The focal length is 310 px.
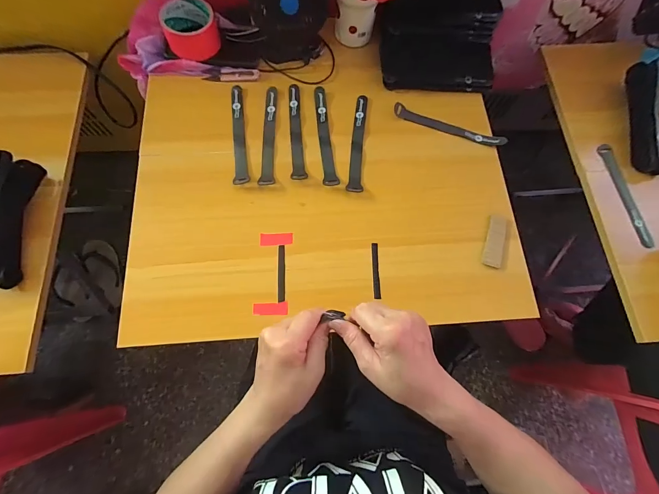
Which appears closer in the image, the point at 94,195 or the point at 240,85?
the point at 240,85

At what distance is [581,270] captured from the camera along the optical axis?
1.116 m

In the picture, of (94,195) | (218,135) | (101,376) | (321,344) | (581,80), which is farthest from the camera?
(94,195)

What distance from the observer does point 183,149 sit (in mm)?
497

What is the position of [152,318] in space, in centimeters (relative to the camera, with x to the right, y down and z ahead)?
(-24.6, 10.0, 43.8)

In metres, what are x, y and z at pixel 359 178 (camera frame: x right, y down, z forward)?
(0.049, -0.111, 0.508)

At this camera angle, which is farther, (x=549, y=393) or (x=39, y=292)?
(x=549, y=393)

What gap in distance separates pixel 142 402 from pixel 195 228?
0.745 m

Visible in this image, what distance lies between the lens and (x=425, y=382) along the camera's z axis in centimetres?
29.8

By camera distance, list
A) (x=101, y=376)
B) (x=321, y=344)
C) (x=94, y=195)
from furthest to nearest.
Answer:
(x=94, y=195) → (x=101, y=376) → (x=321, y=344)

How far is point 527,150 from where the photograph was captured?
1.245 metres

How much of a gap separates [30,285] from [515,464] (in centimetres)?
69.5

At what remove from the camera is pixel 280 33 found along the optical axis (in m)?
0.553

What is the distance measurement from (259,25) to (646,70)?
0.706m

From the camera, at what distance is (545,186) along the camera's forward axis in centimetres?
121.8

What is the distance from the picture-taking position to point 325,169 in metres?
0.511

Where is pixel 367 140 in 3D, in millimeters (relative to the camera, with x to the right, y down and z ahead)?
(64, -181, 533)

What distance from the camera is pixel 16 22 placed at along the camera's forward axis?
683 mm

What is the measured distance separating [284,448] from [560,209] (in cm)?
123.9

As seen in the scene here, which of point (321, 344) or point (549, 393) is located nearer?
point (321, 344)

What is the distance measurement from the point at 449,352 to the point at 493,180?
0.595 m

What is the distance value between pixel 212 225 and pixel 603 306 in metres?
0.869

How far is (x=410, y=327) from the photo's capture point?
12.07 inches
